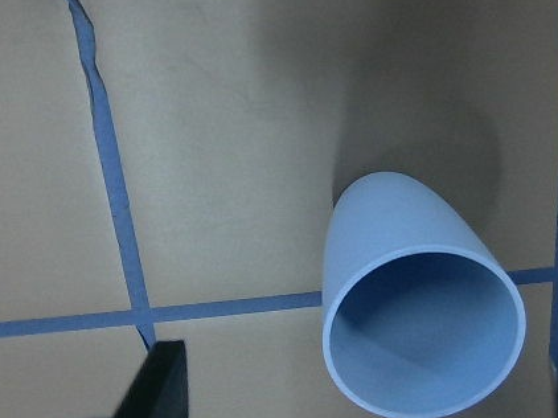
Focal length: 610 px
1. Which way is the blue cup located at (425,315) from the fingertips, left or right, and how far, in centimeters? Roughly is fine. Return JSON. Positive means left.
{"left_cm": -3}
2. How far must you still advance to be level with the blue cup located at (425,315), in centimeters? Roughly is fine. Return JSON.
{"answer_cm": 11}
